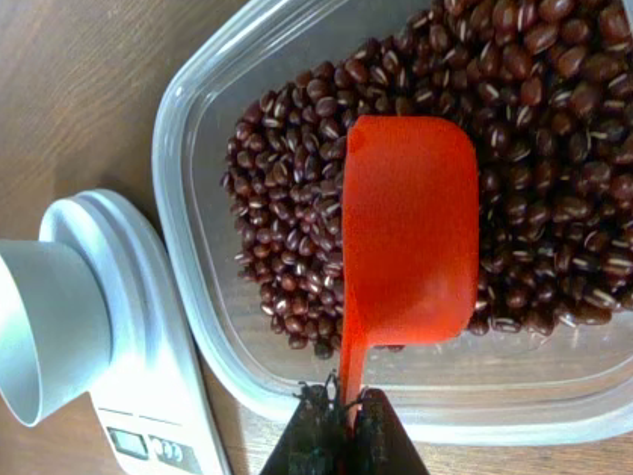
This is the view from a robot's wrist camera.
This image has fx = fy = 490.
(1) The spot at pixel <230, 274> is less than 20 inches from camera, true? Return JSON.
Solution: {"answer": true}
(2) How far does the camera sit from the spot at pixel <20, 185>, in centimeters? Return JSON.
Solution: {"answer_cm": 51.3}
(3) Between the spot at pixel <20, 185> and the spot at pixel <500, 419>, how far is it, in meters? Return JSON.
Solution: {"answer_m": 0.539}
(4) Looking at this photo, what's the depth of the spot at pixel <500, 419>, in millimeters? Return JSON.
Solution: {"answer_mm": 102}
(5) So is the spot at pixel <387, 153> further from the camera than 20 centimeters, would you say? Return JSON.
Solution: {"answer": false}
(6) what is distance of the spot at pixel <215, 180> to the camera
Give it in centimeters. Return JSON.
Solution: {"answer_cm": 18.1}
